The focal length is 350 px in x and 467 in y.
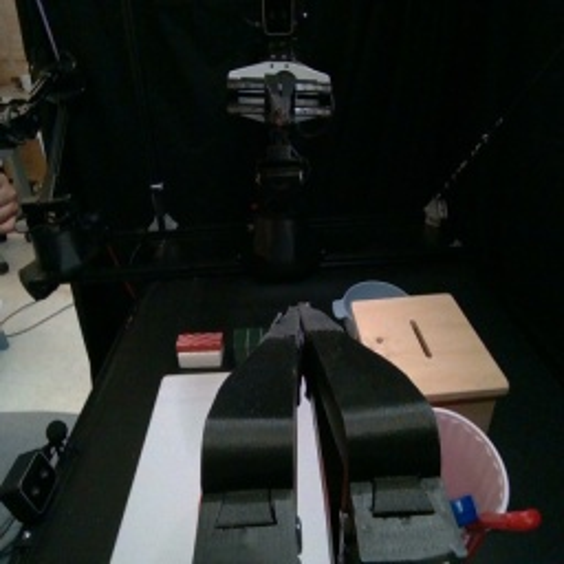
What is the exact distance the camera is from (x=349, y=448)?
0.072 m

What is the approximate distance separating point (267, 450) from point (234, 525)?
12 mm

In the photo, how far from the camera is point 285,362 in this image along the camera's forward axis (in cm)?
9.5

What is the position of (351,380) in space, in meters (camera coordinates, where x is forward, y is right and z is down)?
(0.086, 0.017, 0.018)

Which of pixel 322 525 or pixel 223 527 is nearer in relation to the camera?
pixel 223 527

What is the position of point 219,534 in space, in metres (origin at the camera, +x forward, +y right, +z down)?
(0.067, -0.012, 0.037)

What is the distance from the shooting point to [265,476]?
0.072 metres

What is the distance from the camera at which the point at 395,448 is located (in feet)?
0.234

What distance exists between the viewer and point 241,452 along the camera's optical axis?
0.235ft

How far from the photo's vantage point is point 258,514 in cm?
6.9

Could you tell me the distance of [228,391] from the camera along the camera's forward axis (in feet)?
0.274

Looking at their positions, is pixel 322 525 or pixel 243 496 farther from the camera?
pixel 322 525

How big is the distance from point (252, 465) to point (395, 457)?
3.0 centimetres

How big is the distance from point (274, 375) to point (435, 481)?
0.133 feet

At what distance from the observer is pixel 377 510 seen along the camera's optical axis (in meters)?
0.069
